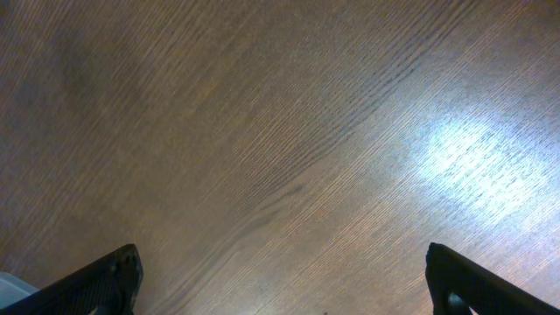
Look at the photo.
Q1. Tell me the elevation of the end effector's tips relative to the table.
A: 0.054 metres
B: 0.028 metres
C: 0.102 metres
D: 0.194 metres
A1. D: 0.194 metres

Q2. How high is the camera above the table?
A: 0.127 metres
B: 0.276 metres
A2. B: 0.276 metres

